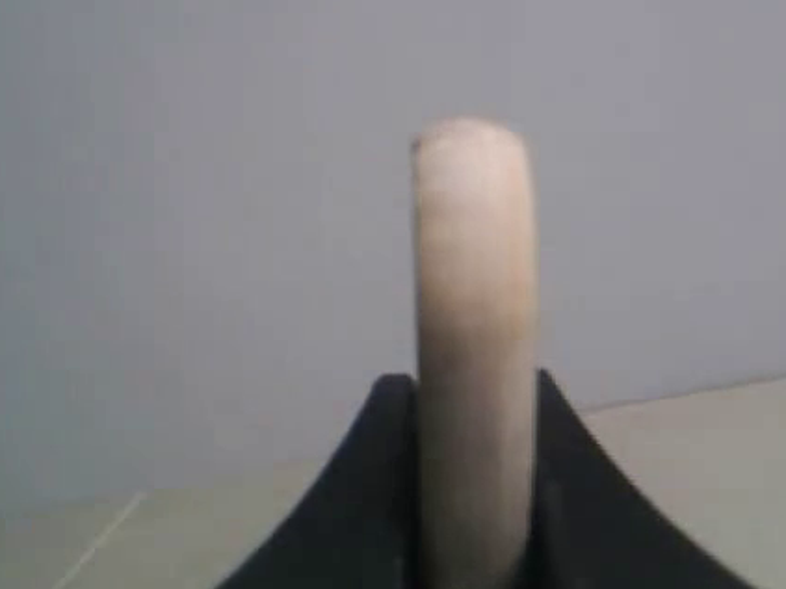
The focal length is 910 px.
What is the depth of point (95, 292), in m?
0.78
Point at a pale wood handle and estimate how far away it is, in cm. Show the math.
Location: (474, 194)
Endpoints: (418, 394), (535, 391)
Span in pixels = sqrt((535 - 418)^2 + (394 - 391)^2) = 117 px
Physical span ≈ 1.0 cm
Distance from the camera = focal length * physical span / span in pixels = 910 * 1.0 / 117 = 7.8 cm
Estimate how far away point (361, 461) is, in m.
0.09
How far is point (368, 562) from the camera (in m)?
0.08
